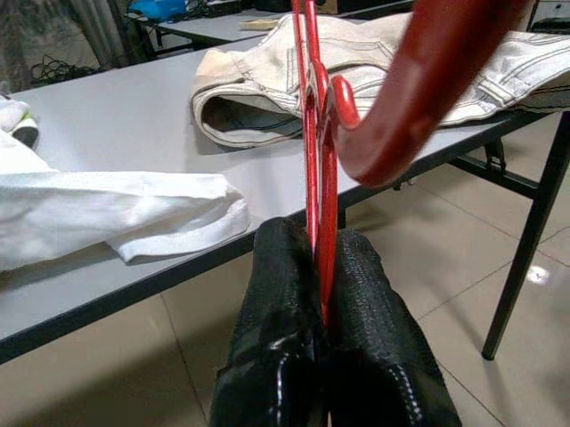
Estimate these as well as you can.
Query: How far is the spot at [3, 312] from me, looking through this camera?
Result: 7.6 inches
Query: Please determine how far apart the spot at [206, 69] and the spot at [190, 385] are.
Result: 28.2 inches
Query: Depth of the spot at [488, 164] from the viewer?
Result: 26.4 inches
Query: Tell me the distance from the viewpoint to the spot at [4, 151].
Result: 13.8 inches
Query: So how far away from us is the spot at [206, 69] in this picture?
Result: 22.0 inches
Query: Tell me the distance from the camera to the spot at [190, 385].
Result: 33.7 inches
